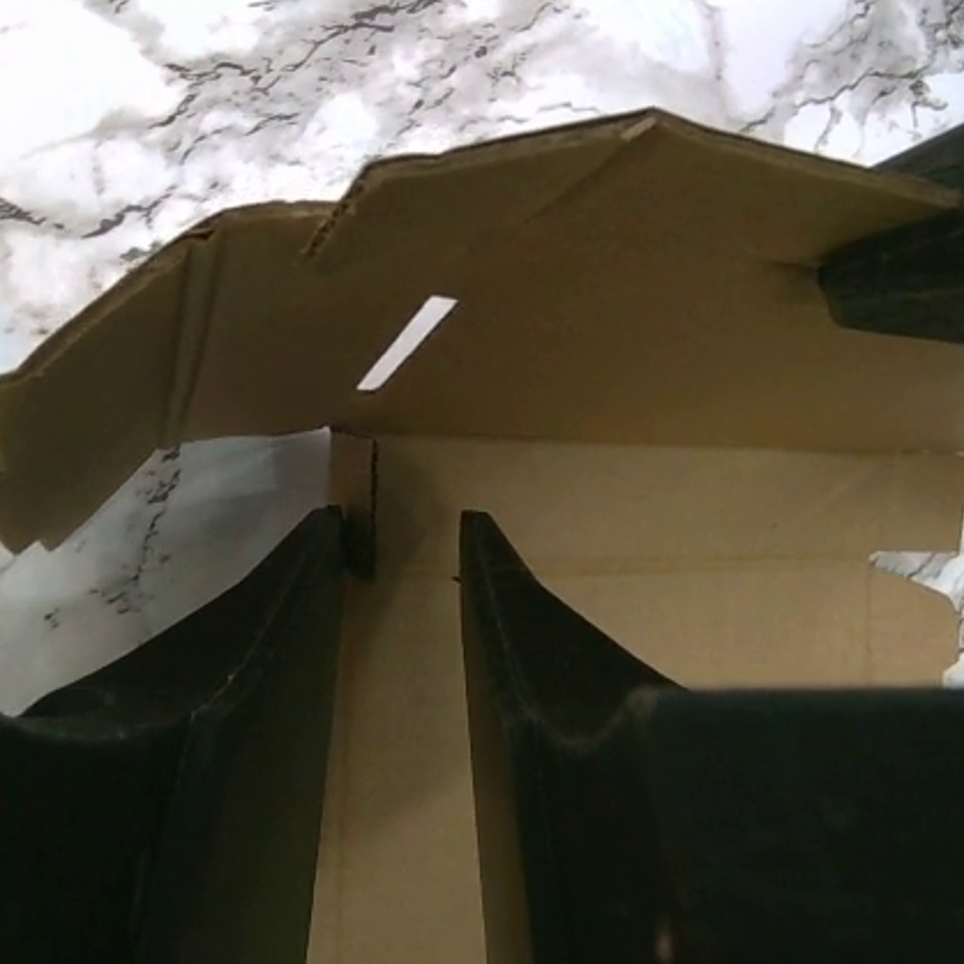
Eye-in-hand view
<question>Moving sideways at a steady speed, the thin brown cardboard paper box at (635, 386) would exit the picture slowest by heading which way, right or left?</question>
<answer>left</answer>
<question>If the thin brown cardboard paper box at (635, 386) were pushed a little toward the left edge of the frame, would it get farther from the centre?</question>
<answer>no</answer>
